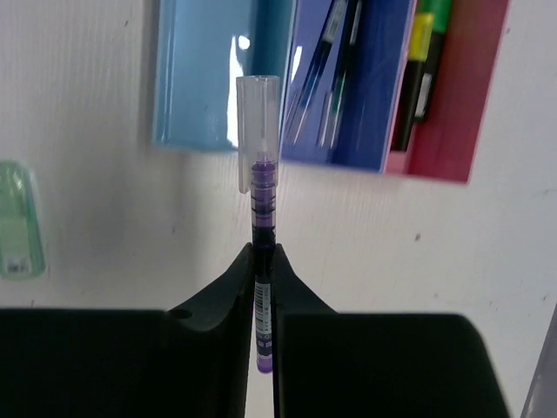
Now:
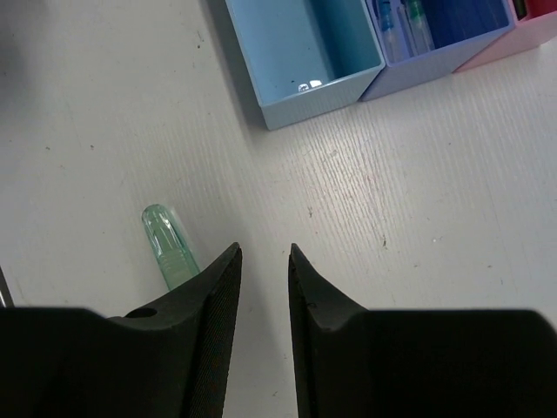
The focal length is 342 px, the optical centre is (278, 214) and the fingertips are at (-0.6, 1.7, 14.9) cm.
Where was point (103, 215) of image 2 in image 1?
out of view
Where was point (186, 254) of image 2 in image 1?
[30, 223]
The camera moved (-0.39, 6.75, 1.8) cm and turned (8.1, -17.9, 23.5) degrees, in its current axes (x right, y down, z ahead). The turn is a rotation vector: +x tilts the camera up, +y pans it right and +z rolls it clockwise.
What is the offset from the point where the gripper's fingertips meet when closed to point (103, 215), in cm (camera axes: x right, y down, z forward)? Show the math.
Same point in image 1: out of view, so can't triangulate
Depth ≈ 26.6 cm
Right of the camera ≈ -13.8 cm
Down from the camera ≈ 0.1 cm
From the fingertips = (right, down, depth) - fingertips = (-13.8, 0.1, 26.6) - (-0.6, 1.7, 14.9) = (-13.2, -1.6, 11.7) cm
Would closing now pinch that exact spot? no
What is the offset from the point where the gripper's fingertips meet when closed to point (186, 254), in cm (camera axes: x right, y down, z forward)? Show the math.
Same point in image 1: (30, 223)
Lens distortion: small
Corrected for the turn = (30, 223) rotated by (-8.1, 17.9, -23.5) degrees = (189, 333)
Shift in y = 333 - 254 = 79 px
Pixels from centre = 333 - 214 = 119 px
Depth = (focal length * move down - pixels from centre * move ahead) / shift = (342 * 6.75 - 119 * 1.8) / 79 = (2308.5 - 214.2) / 79 = 2094.3 / 79 = 26.5 cm
Right of the camera = (x - centre x) * depth / focal length = (186 - 278) * 26.5 / 342 = -7.1 cm
Down from the camera = (y - centre y) * depth / focal length = (254 - 214) * 26.5 / 342 = 3.1 cm
From the fingertips = (right, down, depth) - fingertips = (-7.1, 3.1, 26.5) - (-0.6, 1.7, 14.9) = (-6.5, 1.4, 11.6) cm
Would closing now pinch that exact spot? no
